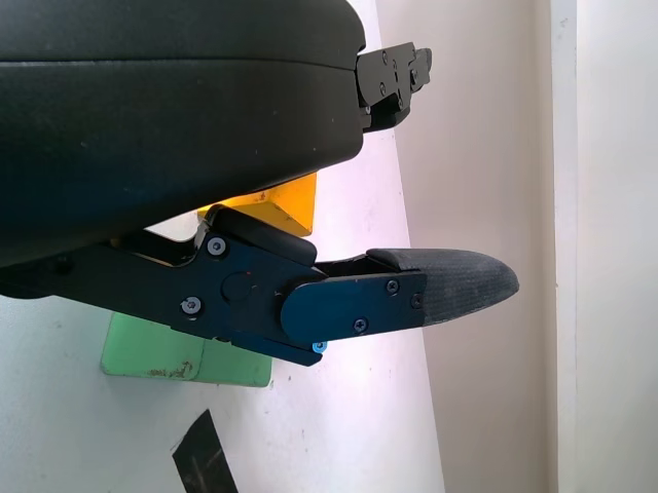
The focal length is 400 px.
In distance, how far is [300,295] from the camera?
3.27 inches

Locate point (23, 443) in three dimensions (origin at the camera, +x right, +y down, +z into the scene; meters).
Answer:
(-0.094, 0.062, 0.124)

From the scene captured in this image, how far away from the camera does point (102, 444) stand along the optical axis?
0.145 metres

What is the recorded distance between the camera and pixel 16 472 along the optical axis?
12.2 cm

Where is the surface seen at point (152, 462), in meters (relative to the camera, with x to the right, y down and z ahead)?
(-0.072, 0.090, 0.164)

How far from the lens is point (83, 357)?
142mm

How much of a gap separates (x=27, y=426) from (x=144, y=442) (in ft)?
0.155

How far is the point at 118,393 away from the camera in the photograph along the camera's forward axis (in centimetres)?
15.3

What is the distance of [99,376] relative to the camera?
14.8 centimetres

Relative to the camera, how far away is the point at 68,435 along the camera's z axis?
13.5cm

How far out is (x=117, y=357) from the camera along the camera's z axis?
149 millimetres

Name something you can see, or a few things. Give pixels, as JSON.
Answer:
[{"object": "yellow block", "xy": [282, 199]}, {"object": "green block", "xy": [185, 355]}]

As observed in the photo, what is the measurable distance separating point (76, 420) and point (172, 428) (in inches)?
1.84
